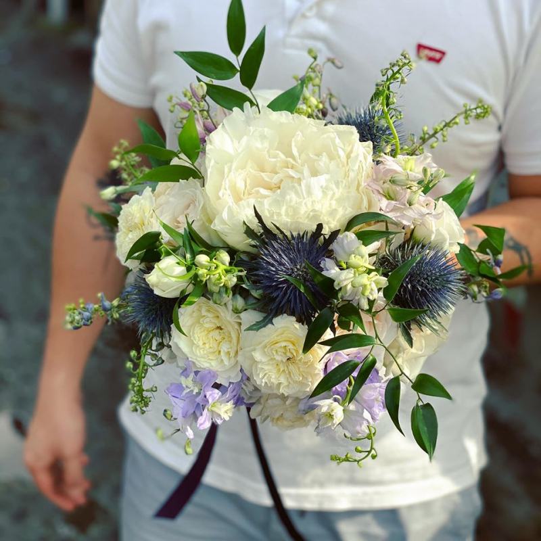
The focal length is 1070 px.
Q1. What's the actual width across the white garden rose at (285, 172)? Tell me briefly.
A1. It's about 116 mm across.

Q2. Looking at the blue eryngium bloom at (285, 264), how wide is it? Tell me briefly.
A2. 57 mm or so.

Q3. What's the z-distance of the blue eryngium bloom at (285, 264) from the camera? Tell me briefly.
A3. 746 mm, roughly.

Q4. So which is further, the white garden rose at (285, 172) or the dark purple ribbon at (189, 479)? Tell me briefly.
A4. My answer is the dark purple ribbon.

